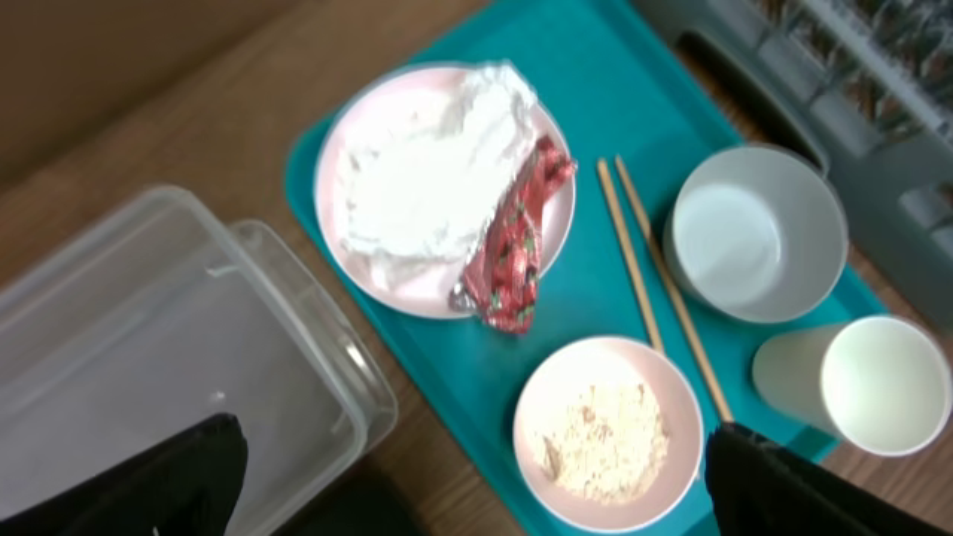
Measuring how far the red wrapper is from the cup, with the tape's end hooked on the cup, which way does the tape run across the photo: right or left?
left

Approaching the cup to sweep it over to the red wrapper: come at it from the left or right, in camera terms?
right

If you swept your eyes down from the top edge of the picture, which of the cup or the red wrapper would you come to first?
the red wrapper

